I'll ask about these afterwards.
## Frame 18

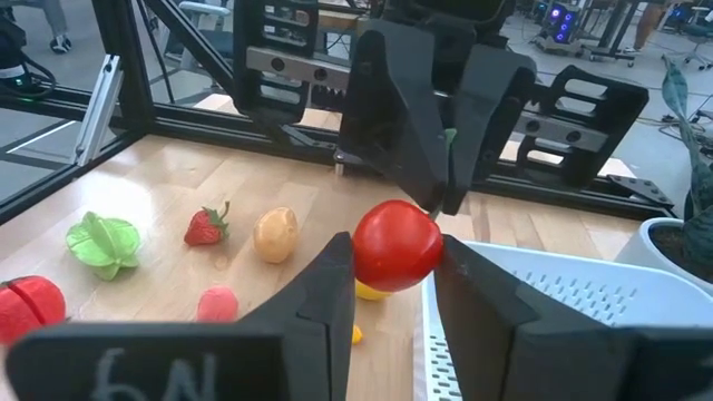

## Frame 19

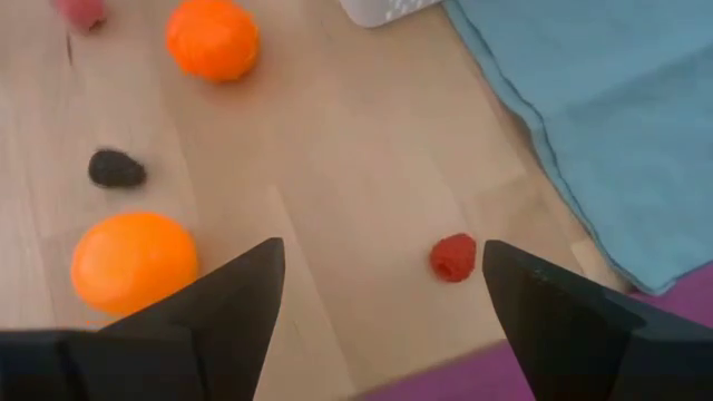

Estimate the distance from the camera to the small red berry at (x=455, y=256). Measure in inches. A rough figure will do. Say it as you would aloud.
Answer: seven inches
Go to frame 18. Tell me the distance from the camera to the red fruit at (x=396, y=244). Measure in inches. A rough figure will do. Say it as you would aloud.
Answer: four inches
